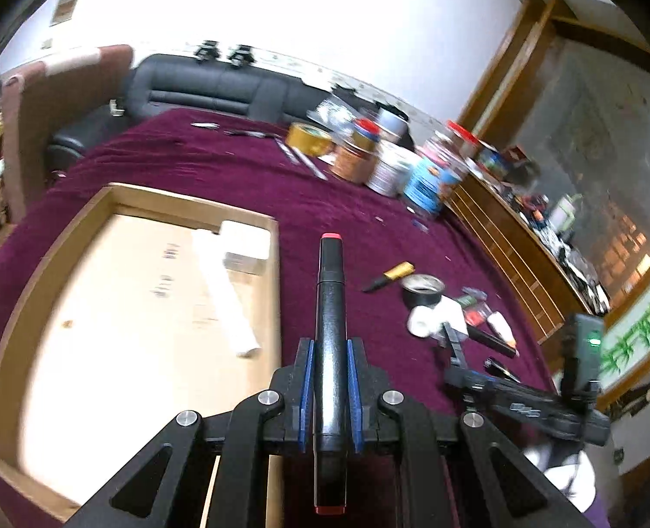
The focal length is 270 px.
Depth to the small white block at (245, 246), please. Measure in m.

0.253

Is the gap between the camera and the open cardboard box at (265, 304) smaller than 0.13m?

no

i need the depth for the white tube at (226, 298)
Measure in m.

0.214

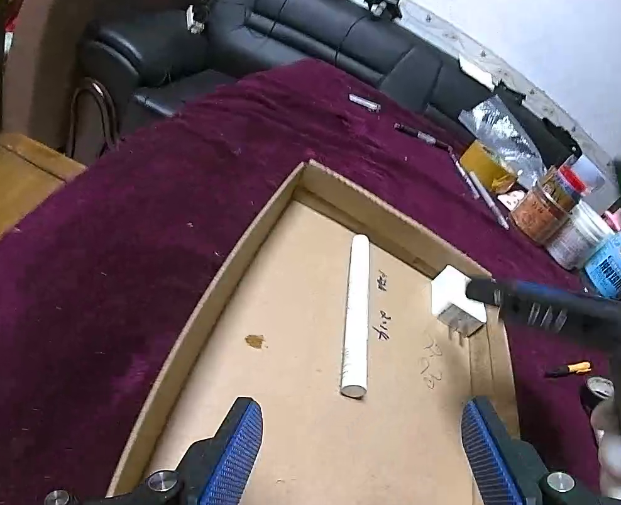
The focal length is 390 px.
Depth to the shallow cardboard tray at (231, 270), please. Measure in m.

0.212

Is the gap between the camera and the long white tube at (356, 314) smaller than 0.6m?

yes

i need the depth for the black sofa at (292, 26)
Measure in m.

1.340

